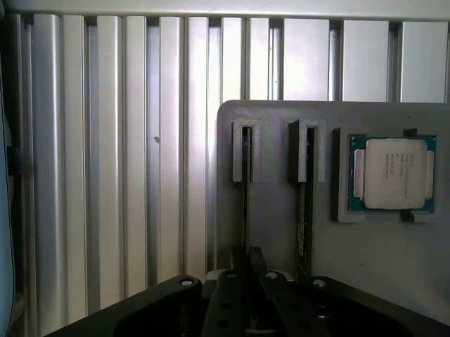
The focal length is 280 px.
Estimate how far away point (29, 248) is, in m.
0.182
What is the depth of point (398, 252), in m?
0.179
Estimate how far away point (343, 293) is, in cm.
9.4
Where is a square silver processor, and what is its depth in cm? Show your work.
Pixel: (396, 161)
Opposite edges: (394, 209), (397, 138)
Apparent size = sqrt((397 - 394)**2 + (209 - 138)**2) = 71 px
True size ~ 4.2 cm
Depth = focal length * true size / apparent size = 280 * 4.2 / 71 = 16.6 cm
